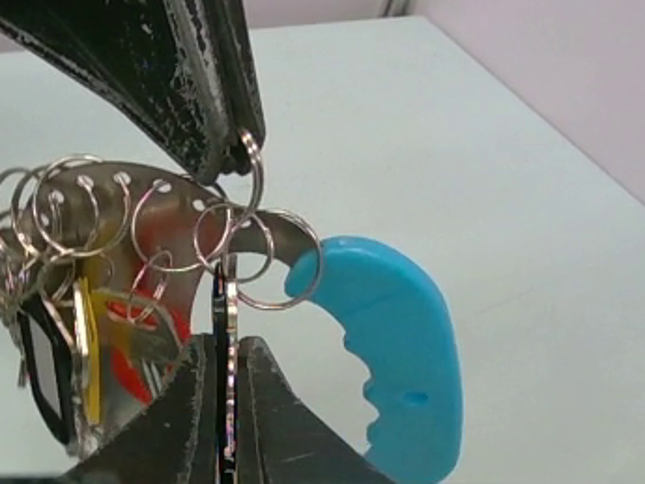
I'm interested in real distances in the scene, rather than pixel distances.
The vector from the spot at pixel 372,335 to the spot at pixel 144,427 has a length of 101 millimeters.
Between the spot at pixel 644,324 and the spot at pixel 307,249, the distance is 544 millimeters.
Taking depth into account, the spot at pixel 530,430 and the spot at pixel 53,258 are 433 millimeters apart.
Checking the spot at pixel 144,427 against the spot at pixel 53,258, the farther from the camera turns out to be the spot at pixel 53,258.
The spot at pixel 307,249 lies at roughly 171 millimeters from the camera.
Looking through the camera, the spot at pixel 530,430 is about 524 millimeters away.
Looking through the camera, the spot at pixel 644,324 is about 639 millimeters away.
The range from the camera to the spot at pixel 197,107 is 148 millimeters.
